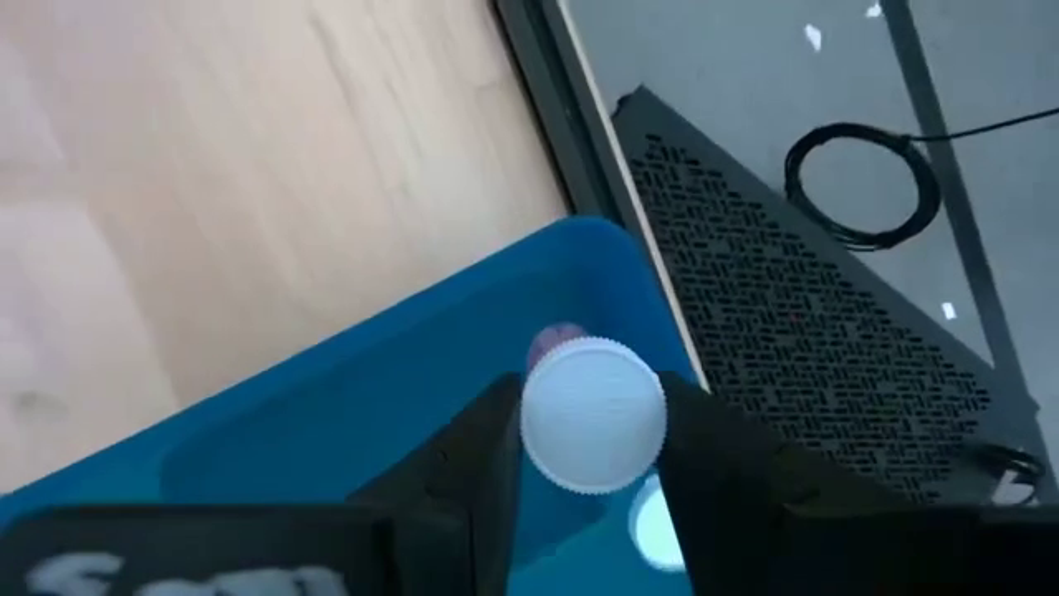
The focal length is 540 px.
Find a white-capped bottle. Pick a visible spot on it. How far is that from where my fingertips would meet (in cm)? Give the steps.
Where the fingertips would meet: at (584, 392), depth: about 10.9 cm
White-capped bottle: at (594, 416), depth: about 9.3 cm
Forward = object depth - fingertip depth = 9.3 - 10.9 = -1.6 cm
Right of the fingertips: about 0.0 cm
Down from the fingertips: about 0.2 cm
Distance = sqrt(forward^2 + right^2 + down^2) = sqrt((-1.6)^2 + 0.0^2 + 0.2^2) = 1.6 cm
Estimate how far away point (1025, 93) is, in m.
1.273
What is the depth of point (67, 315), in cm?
18.2
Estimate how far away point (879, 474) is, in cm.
55.2
